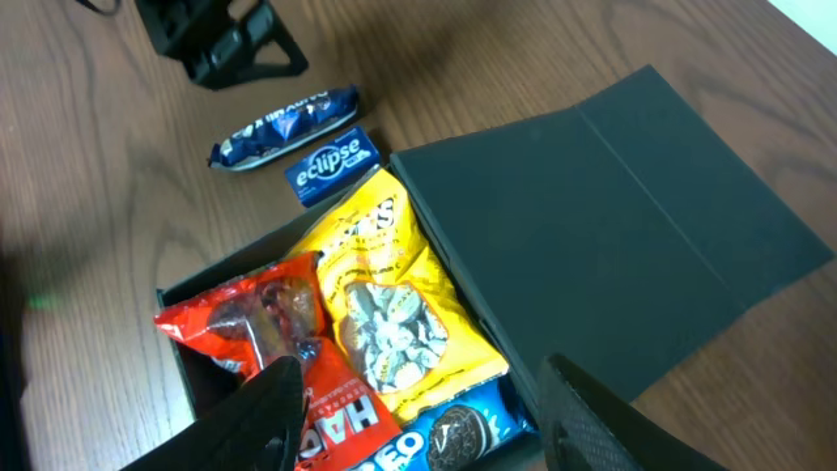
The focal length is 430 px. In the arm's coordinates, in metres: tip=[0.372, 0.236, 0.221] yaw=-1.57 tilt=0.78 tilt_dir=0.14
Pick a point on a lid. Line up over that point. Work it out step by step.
Lid: at (615, 236)
Where the gripper would land: (454, 386)
Error right in the image ~ 0.115 m
Error up in the image ~ 0.102 m
Image right, in the arm's axes = (cos(yaw), sin(yaw)) = (cos(-1.57), sin(-1.57)) = (0.001, -1.000)
Image up, in the arm's axes = (-sin(yaw), cos(yaw)) = (1.000, 0.001)
Move = error right * image right + error up * image up = 0.115 * (0.001, -1.000) + 0.102 * (1.000, 0.001) = (0.102, -0.115) m
Goal = tip + move = (0.372, 0.236) + (0.102, -0.115) = (0.474, 0.121) m
Length of the move = sqrt(0.102**2 + (-0.115)**2) = 0.154 m
Lined up already (within 0.02 m)? 0.154 >= 0.02, so no
